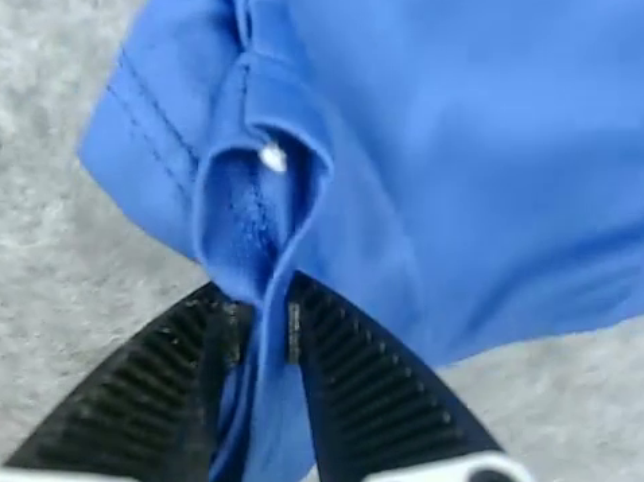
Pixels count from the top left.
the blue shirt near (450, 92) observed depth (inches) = 6.1
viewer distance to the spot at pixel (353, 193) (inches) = 6.4
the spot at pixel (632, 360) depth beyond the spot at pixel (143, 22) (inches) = 3.1
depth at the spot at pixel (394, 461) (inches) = 3.5
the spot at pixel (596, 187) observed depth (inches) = 6.9
